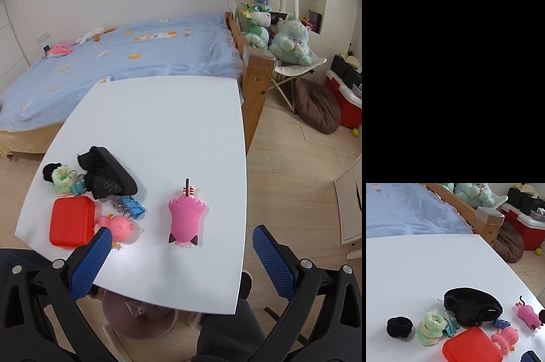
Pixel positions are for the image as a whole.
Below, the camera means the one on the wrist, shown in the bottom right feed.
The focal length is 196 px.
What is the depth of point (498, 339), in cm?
26.4
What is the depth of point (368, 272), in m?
0.34
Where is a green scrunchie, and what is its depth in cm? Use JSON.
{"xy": [430, 329], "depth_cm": 24.7}
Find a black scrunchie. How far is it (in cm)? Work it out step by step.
Pixel: (400, 328)
Endpoints: (386, 326), (412, 328)
Apparent span = sqrt((412 - 386)^2 + (328 - 326)^2) = 26 px
Physical span: about 3.3 cm
Distance from the camera = focal length * physical span / apparent span = 196 * 3.3 / 26 = 24.9 cm
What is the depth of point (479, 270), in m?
0.40
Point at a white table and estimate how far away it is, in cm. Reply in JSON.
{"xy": [414, 273], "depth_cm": 35.1}
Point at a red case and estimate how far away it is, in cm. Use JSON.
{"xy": [471, 356], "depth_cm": 23.0}
